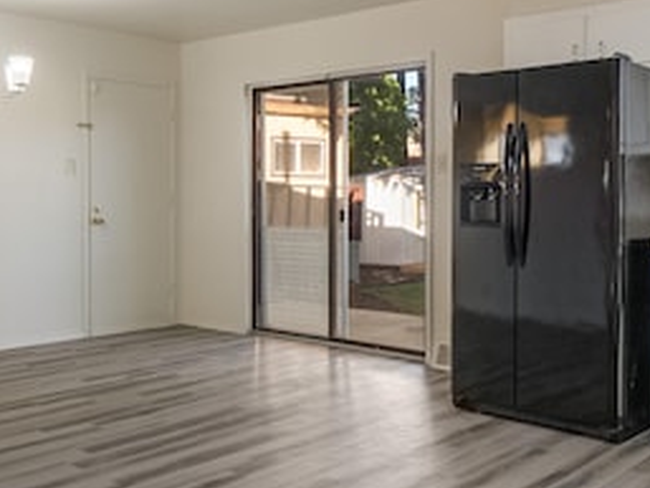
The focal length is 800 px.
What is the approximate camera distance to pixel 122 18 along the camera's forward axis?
6.18 meters

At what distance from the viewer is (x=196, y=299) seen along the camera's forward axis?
7.16 m

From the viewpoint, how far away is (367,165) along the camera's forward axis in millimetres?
6052

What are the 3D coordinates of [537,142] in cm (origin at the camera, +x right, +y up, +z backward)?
(105, 50, -390)

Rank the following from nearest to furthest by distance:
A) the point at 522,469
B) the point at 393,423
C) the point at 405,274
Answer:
1. the point at 522,469
2. the point at 393,423
3. the point at 405,274

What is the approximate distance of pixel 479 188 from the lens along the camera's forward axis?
4.18m

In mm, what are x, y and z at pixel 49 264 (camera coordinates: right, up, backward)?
(-2126, -149, -6312)

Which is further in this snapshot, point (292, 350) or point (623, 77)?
point (292, 350)

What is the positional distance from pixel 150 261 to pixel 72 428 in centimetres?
310

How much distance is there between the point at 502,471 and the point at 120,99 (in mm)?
4702

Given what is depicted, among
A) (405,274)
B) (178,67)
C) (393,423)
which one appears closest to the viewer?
(393,423)

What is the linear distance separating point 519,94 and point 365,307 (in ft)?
8.67

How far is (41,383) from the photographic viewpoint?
502cm

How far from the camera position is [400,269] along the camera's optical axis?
6.01 meters

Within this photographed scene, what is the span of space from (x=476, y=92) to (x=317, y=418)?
1894 mm

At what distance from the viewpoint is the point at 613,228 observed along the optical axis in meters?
3.63

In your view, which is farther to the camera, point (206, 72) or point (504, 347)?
point (206, 72)

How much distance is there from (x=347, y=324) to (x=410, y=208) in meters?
1.08

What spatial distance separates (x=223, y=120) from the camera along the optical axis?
6.87 meters

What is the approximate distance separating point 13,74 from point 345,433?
9.34 feet

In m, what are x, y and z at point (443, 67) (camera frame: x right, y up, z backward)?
(0.80, 1.19, -5.31)

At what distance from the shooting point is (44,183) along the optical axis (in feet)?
20.5
